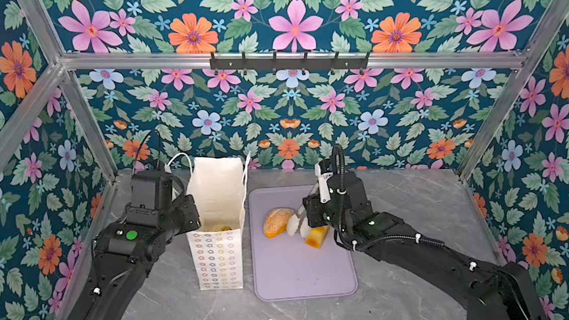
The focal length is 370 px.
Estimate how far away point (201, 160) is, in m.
0.884
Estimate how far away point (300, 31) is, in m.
0.903
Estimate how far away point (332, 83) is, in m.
1.018
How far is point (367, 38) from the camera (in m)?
0.920
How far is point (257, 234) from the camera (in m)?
1.079
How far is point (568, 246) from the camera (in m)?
0.860
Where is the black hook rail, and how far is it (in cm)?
(243, 63), 93.1 cm
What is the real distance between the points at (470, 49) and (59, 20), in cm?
101.6
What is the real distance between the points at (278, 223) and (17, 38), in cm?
75.5
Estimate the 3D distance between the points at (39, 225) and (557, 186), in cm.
126.9
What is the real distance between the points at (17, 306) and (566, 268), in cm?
127.9
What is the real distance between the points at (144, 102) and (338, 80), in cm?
54.8
